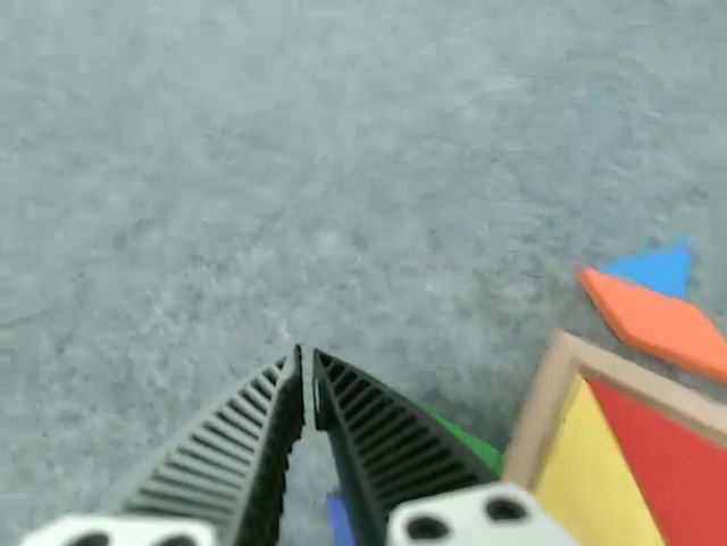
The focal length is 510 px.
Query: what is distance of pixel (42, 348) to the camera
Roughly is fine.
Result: 21 centimeters
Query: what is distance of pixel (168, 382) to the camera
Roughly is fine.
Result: 20 centimeters
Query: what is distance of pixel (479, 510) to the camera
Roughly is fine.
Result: 7 centimeters
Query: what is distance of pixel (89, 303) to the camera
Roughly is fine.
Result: 22 centimeters
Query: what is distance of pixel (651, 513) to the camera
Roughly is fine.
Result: 17 centimeters
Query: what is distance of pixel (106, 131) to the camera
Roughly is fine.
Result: 26 centimeters
